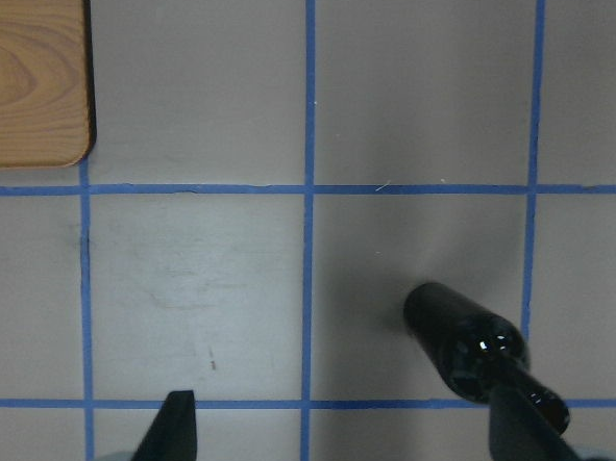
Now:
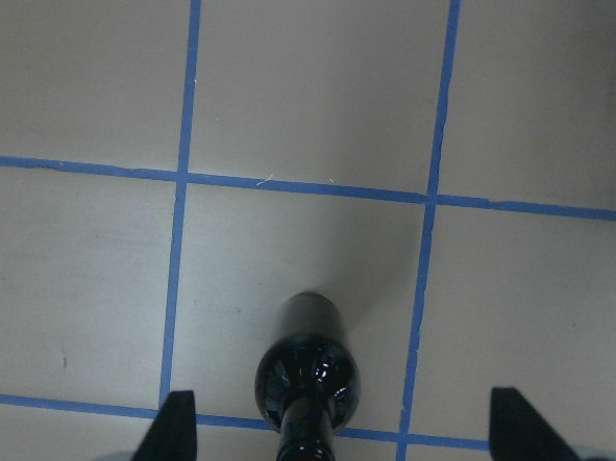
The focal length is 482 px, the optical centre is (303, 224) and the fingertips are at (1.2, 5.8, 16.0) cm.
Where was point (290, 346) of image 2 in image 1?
[461, 327]
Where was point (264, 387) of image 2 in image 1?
[449, 362]
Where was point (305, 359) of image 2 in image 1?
[482, 335]
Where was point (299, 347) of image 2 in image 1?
[470, 326]
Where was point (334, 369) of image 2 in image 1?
[508, 339]
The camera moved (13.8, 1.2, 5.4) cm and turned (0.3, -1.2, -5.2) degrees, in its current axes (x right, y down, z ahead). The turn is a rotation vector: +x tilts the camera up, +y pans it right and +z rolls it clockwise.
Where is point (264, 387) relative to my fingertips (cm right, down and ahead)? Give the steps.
Match in image 1: (449, 362)
Lens distortion: small
Without the rotation = (449, 362) rotated by (-0.3, 1.2, 5.2) degrees = (447, 379)
Disparity in x = 447 − 264 = 183 px
Pixels from centre = 447 − 303 = 144 px
Depth = (focal length × move right − pixels from centre × move ahead) ÷ disparity = (482 × 13.8 − 144 × 5.4) ÷ 183 = (6651.6 − 777.6) ÷ 183 = 5874 ÷ 183 = 32.1 cm
Right of the camera = (x − centre x) × depth ÷ focal length = (264 − 303) × 32.1 ÷ 482 = -2.6 cm
Down from the camera = (y − centre y) × depth ÷ focal length = (387 − 224) × 32.1 ÷ 482 = 10.9 cm
From the fingertips = (right, down, depth) − fingertips = (-2.6, 10.9, 32.1) − (1.2, 5.8, 16.0) = (-3.8, 5.1, 16.1) cm
If I closed now, would that point be between the fingertips? no
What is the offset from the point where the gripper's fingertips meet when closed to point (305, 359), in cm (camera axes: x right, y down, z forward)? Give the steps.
Match in image 1: (482, 335)
Lens distortion: small
Without the rotation = (482, 335) rotated by (-0.3, 1.2, 5.2) degrees = (483, 355)
Disparity in x = 483 − 305 = 178 px
Pixels from centre = 483 − 303 = 180 px
Depth = (focal length × move right − pixels from centre × move ahead) ÷ disparity = (482 × 13.8 − 180 × 5.4) ÷ 178 = (6651.6 − 972) ÷ 178 = 5679.6 ÷ 178 = 31.9 cm
Right of the camera = (x − centre x) × depth ÷ focal length = (305 − 303) × 31.9 ÷ 482 = 0.1 cm
Down from the camera = (y − centre y) × depth ÷ focal length = (359 − 224) × 31.9 ÷ 482 = 8.9 cm
From the fingertips = (right, down, depth) − fingertips = (0.1, 8.9, 31.9) − (1.2, 5.8, 16.0) = (-1.1, 3.1, 15.9) cm
If I closed now, would that point be between the fingertips? no
